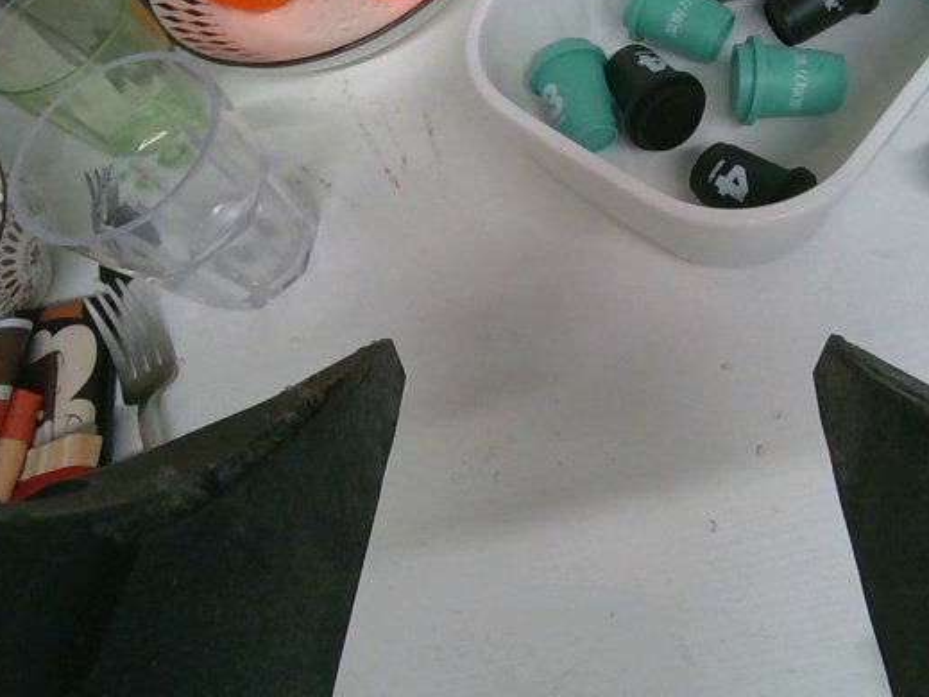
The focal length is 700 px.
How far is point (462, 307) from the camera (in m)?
0.296
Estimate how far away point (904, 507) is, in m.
0.104
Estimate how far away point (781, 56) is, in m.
0.279
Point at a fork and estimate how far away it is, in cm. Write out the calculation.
Location: (124, 316)
Endpoints: (117, 371), (172, 349)
Size in the image = sqrt((172 - 117)**2 + (371 - 349)**2) = 59 px
Real size ~ 2.5 cm
Depth = focal length * real size / size in the image = 700 * 2.5 / 59 = 29.7 cm
